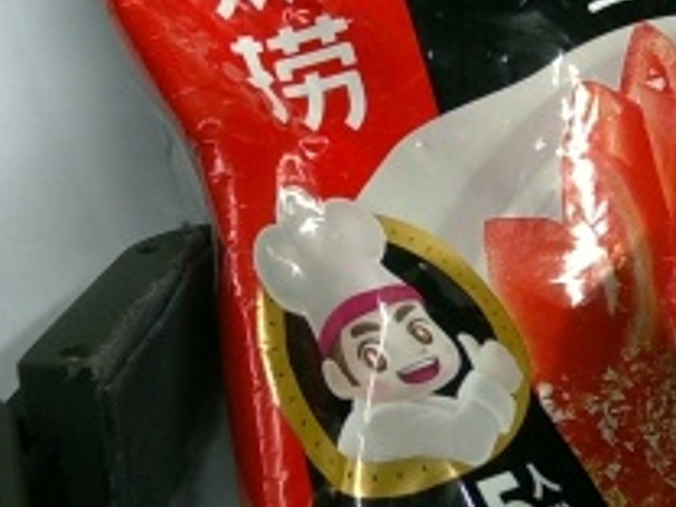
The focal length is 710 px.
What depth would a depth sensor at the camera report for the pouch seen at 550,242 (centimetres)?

Maybe 9.2 centimetres.

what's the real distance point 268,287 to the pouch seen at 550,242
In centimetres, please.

About 3.8 centimetres, straight-line.

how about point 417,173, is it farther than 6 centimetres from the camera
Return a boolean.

True

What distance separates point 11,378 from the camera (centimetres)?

It's about 10.2 centimetres away.

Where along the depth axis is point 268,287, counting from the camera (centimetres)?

About 8.4 centimetres.

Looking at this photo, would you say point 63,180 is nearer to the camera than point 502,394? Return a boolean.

False

